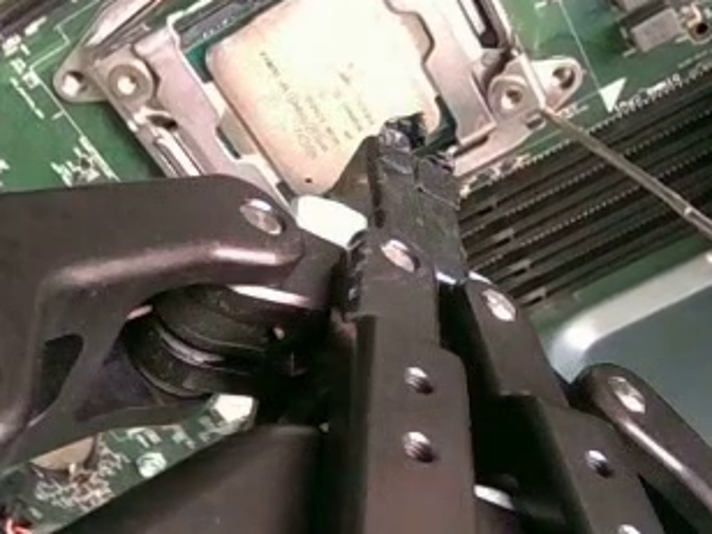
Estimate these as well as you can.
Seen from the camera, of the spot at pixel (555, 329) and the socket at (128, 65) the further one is the spot at pixel (555, 329).
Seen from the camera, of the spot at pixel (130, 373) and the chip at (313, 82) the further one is the chip at (313, 82).
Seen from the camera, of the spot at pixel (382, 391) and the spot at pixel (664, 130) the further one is the spot at pixel (664, 130).
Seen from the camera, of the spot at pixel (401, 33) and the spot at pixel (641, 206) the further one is the spot at pixel (641, 206).
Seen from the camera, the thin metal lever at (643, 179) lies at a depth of 21.9 centimetres.
